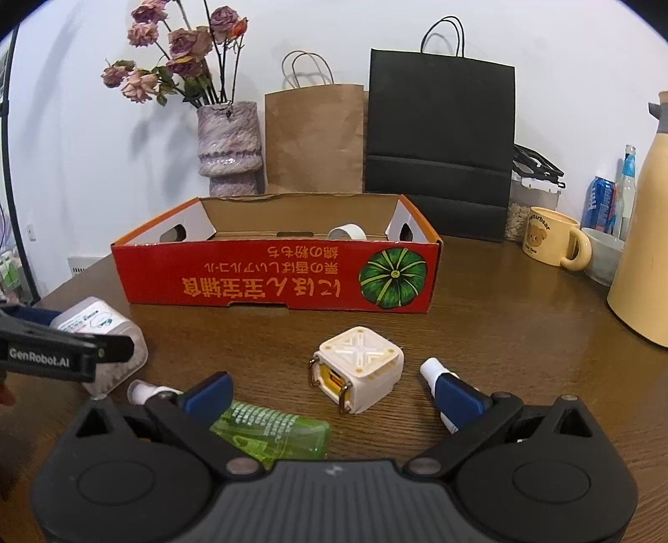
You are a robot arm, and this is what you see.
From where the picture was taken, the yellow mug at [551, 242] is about 15.6 inches away.
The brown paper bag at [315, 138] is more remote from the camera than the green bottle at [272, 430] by 15.2 inches.
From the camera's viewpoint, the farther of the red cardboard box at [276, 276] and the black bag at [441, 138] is the black bag.
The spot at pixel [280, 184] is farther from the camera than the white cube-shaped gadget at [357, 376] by 16.6 inches.
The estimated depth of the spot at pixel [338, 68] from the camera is 19.6 inches.
